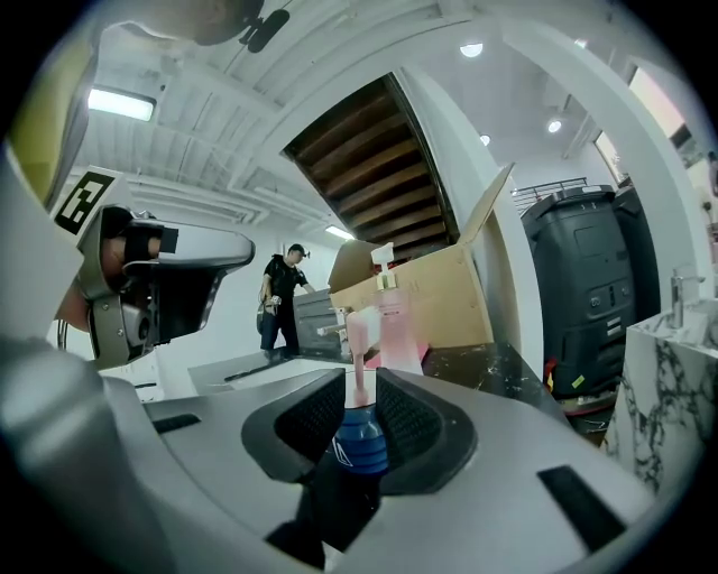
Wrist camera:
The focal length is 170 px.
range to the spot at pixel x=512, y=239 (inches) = 19.5
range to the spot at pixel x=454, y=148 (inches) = 28.5
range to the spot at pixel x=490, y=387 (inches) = 8.4
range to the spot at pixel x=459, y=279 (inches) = 16.1
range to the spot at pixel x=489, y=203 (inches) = 14.2
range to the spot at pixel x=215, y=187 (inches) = 67.9
